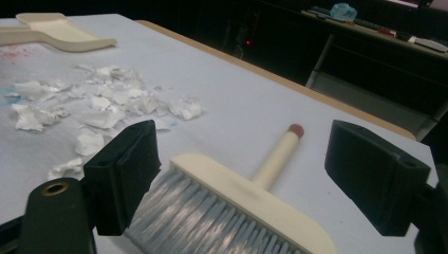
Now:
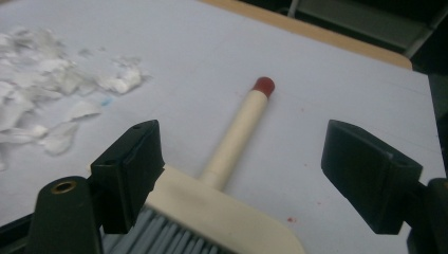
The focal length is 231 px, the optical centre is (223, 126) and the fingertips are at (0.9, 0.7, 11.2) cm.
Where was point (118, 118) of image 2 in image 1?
[183, 135]
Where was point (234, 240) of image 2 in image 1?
[279, 225]
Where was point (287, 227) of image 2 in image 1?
[321, 226]
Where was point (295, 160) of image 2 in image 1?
[321, 187]
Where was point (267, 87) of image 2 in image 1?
[299, 131]
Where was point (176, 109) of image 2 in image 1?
[227, 137]
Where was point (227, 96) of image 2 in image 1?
[266, 134]
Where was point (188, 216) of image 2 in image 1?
[244, 202]
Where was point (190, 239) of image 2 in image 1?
[244, 222]
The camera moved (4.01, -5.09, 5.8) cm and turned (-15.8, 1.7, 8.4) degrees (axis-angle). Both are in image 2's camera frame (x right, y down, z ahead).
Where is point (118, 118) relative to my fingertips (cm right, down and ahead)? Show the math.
Same point in image 1: (183, 135)
Lens distortion: small
With the camera's turn undone = (183, 135) rotated by (15.8, -1.7, -8.4) degrees = (172, 77)
Disparity in x = 172 - 118 = 54 px
Pixels from centre = 172 - 223 = -51 px
Depth = (focal length * move right - pixels from centre * move ahead) / disparity = (231 * 4.01 - (-51) * 5.8) / 54 = (926.31 - (-295.8)) / 54 = 1222.11 / 54 = 22.6 cm
Right of the camera = (x - centre x) * depth / focal length = (118 - 223) * 22.6 / 231 = -10.3 cm
Down from the camera = (y - centre y) * depth / focal length = (118 - 126) * 22.6 / 231 = -0.8 cm
Offset = (right, down, depth) - fingertips = (-10.3, -0.8, 22.6) - (0.9, 0.7, 11.2) = (-11.2, -1.5, 11.4) cm
Would closing now pinch that exact spot? no
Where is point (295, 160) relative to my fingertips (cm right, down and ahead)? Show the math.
Same point in image 1: (321, 187)
Lens distortion: small
With the camera's turn undone = (321, 187) rotated by (15.8, -1.7, -8.4) degrees = (314, 108)
Disparity in y = 108 - 160 = -52 px
Pixels from centre = 108 - 126 = -18 px
Depth = (focal length * move down - pixels from centre * move ahead) / disparity = (231 * (-5.09) - (-18) * 5.8) / (-52) = (-1175.79 - (-104.4)) / (-52) = -1071.39 / (-52) = 20.6 cm
Right of the camera = (x - centre x) * depth / focal length = (295 - 223) * 20.6 / 231 = 6.4 cm
Down from the camera = (y - centre y) * depth / focal length = (160 - 126) * 20.6 / 231 = 3.0 cm
Offset = (right, down, depth) - fingertips = (6.4, 3.0, 20.6) - (0.9, 0.7, 11.2) = (5.5, 2.3, 9.4) cm
Would closing now pinch that exact spot? no
